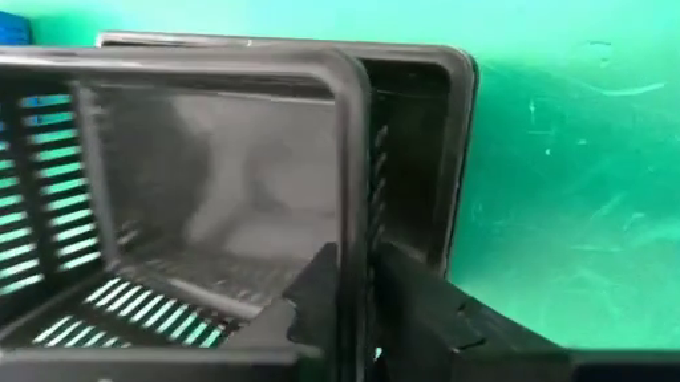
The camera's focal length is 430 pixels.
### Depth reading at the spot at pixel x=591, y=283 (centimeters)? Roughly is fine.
approx. 15 cm

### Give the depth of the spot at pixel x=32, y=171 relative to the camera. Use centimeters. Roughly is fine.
approx. 16 cm

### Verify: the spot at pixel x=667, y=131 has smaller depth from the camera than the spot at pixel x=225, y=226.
yes

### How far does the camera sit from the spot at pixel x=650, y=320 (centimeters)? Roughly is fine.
approx. 15 cm

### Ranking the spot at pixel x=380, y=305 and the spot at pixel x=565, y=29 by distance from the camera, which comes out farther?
the spot at pixel x=565, y=29

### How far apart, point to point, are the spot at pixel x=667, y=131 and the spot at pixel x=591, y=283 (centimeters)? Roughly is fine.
approx. 5 cm

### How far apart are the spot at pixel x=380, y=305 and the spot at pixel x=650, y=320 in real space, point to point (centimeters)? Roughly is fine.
approx. 11 cm

